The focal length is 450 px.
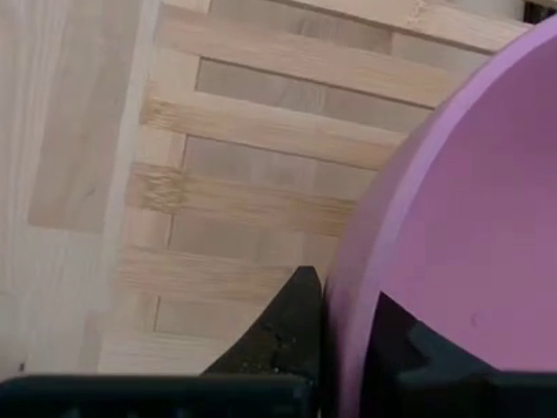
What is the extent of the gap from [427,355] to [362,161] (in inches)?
4.07

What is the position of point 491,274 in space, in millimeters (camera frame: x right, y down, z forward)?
(63, 19, 131)

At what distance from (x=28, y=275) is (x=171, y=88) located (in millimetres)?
208

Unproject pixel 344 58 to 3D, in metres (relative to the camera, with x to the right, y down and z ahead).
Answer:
(0.023, -0.053, 0.157)

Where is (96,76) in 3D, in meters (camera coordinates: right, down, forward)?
(-0.124, -0.091, 0.299)

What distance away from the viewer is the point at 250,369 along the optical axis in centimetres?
5.9

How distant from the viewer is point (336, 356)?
76 millimetres

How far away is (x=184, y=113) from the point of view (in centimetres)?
14.5

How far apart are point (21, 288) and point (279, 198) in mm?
222

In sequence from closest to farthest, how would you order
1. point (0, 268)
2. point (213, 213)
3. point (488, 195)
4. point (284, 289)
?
point (284, 289)
point (488, 195)
point (213, 213)
point (0, 268)

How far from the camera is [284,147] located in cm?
15.3

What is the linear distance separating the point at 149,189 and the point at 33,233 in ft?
0.621

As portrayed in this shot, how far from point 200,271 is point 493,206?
90 millimetres

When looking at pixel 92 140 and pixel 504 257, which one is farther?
pixel 92 140

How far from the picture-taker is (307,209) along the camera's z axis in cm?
15.3

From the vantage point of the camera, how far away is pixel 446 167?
11.3 cm

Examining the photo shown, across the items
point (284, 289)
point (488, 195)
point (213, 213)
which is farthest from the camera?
point (213, 213)

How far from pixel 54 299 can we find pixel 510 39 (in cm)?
29.4

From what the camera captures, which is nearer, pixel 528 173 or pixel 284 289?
pixel 284 289

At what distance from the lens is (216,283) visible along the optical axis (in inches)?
5.71

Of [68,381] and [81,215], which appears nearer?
[68,381]

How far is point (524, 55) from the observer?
0.084 metres

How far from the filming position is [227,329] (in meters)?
0.145
